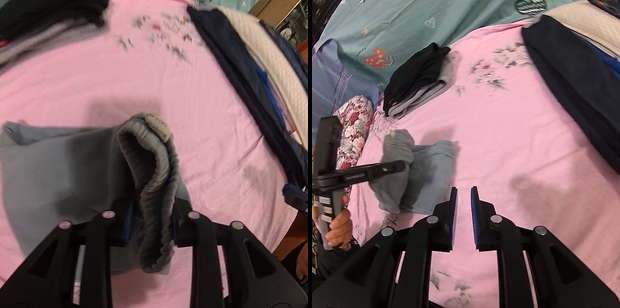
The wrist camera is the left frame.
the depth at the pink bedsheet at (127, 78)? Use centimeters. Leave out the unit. 19.5
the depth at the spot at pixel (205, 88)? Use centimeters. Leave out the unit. 23.8
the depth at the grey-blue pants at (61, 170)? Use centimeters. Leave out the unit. 11.9
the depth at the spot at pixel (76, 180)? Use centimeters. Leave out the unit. 12.3
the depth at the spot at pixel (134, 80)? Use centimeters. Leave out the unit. 19.7
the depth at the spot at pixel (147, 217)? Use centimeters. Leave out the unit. 9.1
